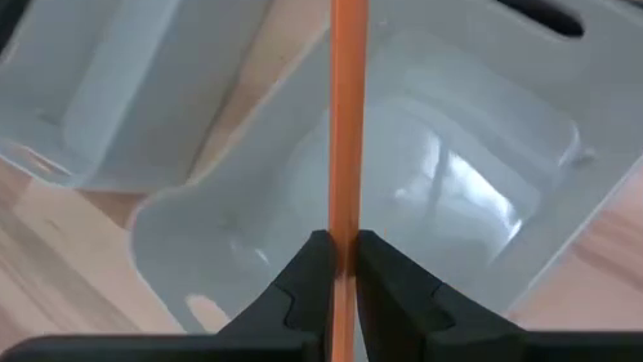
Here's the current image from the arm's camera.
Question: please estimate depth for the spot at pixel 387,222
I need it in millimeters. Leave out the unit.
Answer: 233

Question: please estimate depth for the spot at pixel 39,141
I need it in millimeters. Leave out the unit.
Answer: 273

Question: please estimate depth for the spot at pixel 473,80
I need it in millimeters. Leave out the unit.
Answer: 234

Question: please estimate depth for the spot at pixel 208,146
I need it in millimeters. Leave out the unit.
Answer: 274

